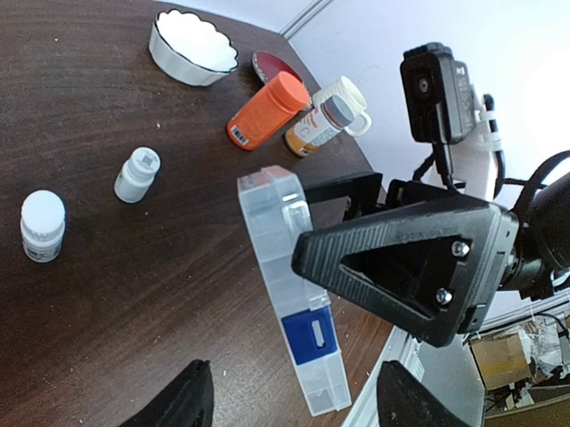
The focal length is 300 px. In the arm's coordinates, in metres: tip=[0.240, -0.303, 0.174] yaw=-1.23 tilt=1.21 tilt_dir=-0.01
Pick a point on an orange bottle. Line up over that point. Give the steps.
Orange bottle: pixel (283, 97)
Spot straight below the gripper: (149, 384)
Gap right in the picture ≈ 0.033 m
Gap up in the picture ≈ 0.295 m
Picture right, in the arm's axes = (cos(yaw), sin(yaw)) = (cos(-1.23), sin(-1.23)) = (0.334, -0.942)
Picture up, in the arm's axes = (-sin(yaw), cos(yaw)) = (0.942, 0.334)
Move = gap right * picture right + gap up * picture up = 0.033 * (0.334, -0.942) + 0.295 * (0.942, 0.334) = (0.289, 0.067) m
New position = tip + move = (0.240, -0.303) + (0.289, 0.067) = (0.529, -0.236) m
Length of the move = sqrt(0.289^2 + 0.067^2) = 0.297 m
Lined up already (within 0.02 m)? 0.297 >= 0.02, so no
